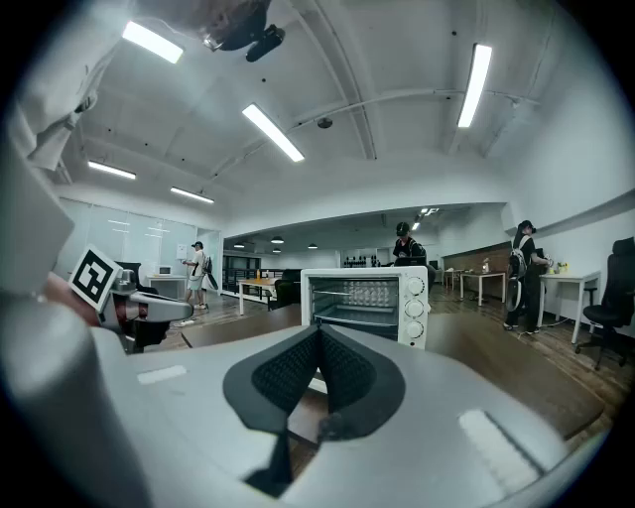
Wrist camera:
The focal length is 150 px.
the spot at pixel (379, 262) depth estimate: 4.17 meters
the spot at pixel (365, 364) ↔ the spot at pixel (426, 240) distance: 5.37 meters
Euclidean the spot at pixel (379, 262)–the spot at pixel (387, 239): 0.70 meters
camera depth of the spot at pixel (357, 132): 2.11 meters
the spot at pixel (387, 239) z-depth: 4.05 meters
